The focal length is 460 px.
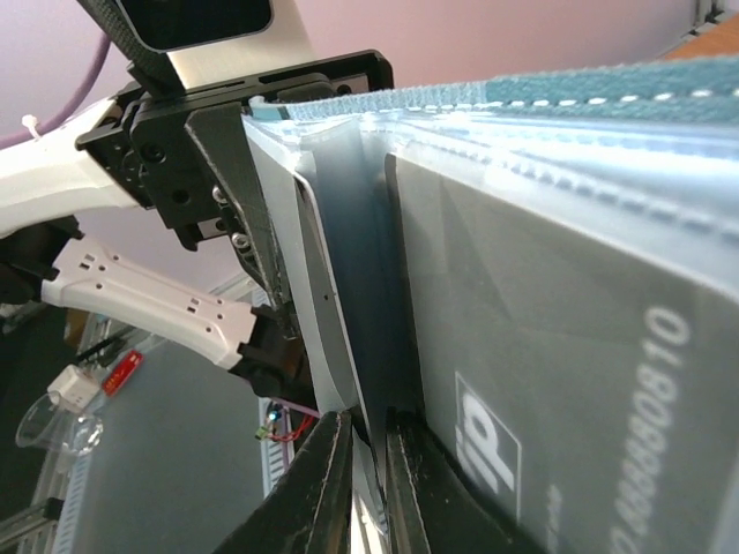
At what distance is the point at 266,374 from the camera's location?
48.9 centimetres

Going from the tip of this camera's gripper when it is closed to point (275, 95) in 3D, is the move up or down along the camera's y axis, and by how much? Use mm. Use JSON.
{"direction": "up", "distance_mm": 95}

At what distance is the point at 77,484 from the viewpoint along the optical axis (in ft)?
2.348

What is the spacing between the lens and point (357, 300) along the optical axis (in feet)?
0.270

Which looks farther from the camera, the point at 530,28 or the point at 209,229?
the point at 530,28

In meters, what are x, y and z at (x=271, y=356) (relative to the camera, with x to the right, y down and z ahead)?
(-0.101, 0.088, 0.488)

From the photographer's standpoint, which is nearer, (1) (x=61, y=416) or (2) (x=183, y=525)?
(2) (x=183, y=525)

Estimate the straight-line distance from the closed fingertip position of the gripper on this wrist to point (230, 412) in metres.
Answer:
0.611

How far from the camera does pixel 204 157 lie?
14.3 cm

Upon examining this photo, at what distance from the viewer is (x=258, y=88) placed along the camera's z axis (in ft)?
0.515

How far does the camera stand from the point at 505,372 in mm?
66

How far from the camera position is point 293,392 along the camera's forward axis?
0.538 meters

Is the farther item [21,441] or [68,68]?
[21,441]

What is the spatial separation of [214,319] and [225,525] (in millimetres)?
267

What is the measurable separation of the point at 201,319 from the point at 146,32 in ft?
1.178

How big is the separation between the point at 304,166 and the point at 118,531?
738mm

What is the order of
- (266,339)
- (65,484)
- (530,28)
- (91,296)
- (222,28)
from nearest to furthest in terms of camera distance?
1. (222,28)
2. (91,296)
3. (266,339)
4. (530,28)
5. (65,484)

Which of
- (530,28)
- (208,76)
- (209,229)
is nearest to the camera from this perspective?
(208,76)

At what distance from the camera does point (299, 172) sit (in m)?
0.072

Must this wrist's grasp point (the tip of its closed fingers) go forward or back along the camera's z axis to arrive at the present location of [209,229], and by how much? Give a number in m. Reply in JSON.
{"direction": "forward", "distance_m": 0.102}

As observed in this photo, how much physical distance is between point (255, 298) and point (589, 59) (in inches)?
26.41

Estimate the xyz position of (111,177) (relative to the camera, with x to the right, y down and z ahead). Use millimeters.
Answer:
(-159, -60, 282)

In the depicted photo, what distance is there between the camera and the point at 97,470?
28.14 inches

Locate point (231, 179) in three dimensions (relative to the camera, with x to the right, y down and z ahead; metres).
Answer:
(-0.041, -0.029, 0.139)

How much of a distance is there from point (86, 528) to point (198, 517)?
0.718ft

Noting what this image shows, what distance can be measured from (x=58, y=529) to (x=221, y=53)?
2.642 feet

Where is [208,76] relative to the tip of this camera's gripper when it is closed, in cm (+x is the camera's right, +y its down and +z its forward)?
(-6.0, -10.8, 7.4)
